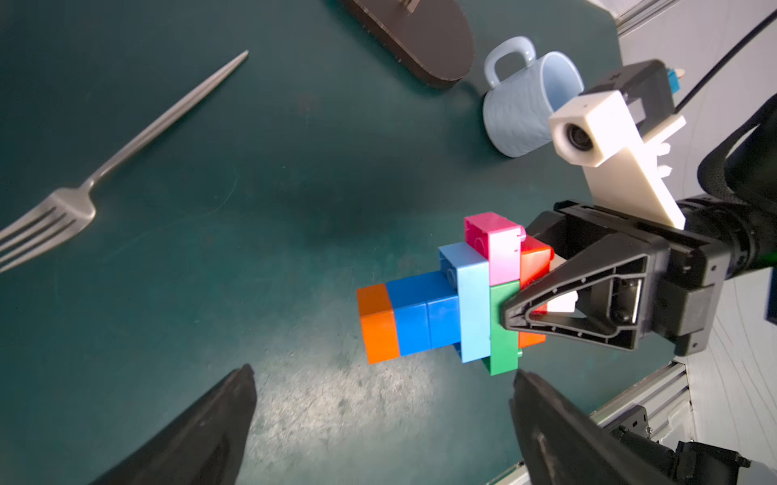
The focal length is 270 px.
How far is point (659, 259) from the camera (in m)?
0.161
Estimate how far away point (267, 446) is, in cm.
22.6
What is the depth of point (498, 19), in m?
0.416
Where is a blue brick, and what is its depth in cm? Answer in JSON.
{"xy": [462, 265], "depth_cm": 16.5}
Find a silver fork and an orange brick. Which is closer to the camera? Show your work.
Silver fork: pixel (63, 214), depth ~ 18.6 cm
Orange brick: pixel (376, 312), depth ~ 16.1 cm
Comparison: 16.1 < 18.6
Closer to the camera: orange brick
